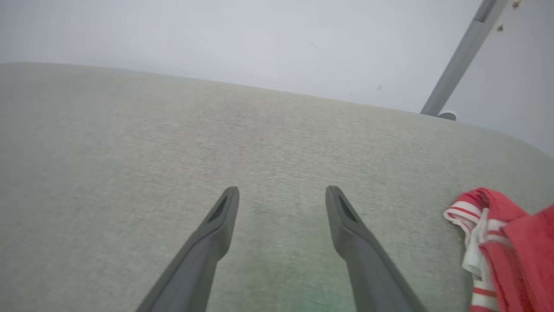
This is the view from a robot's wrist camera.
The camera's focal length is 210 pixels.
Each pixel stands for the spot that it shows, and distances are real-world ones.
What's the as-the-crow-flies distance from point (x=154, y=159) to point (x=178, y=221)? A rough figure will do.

Approximately 89 mm

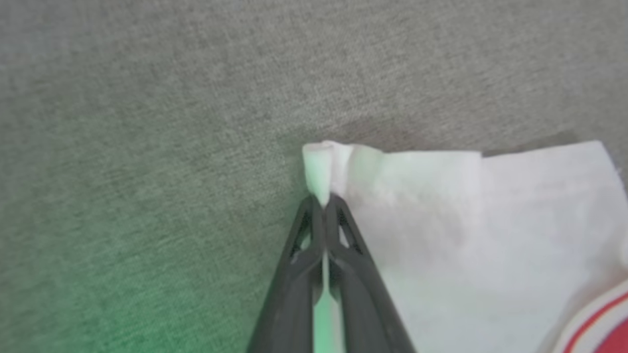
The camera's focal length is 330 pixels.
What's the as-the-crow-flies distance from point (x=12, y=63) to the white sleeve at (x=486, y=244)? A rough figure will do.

Approximately 173 mm

